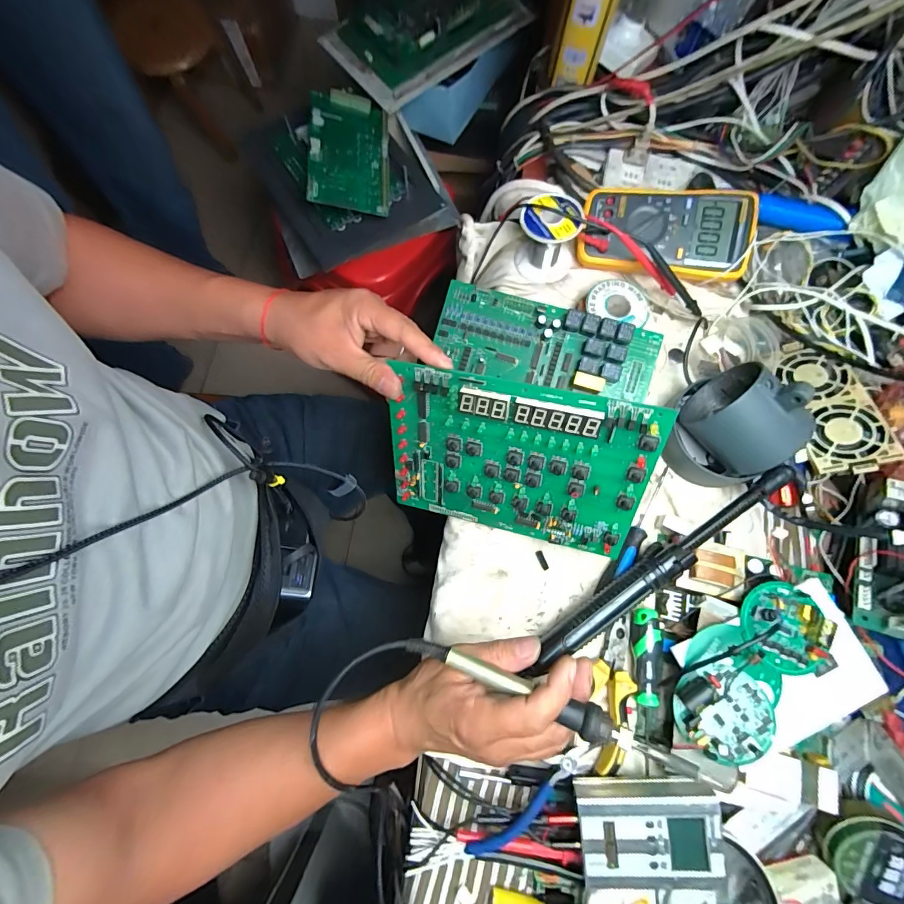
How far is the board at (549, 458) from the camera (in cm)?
35.4
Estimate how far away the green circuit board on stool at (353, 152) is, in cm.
63.9
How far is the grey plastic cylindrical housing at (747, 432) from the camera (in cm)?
38.5
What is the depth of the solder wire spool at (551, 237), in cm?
45.6
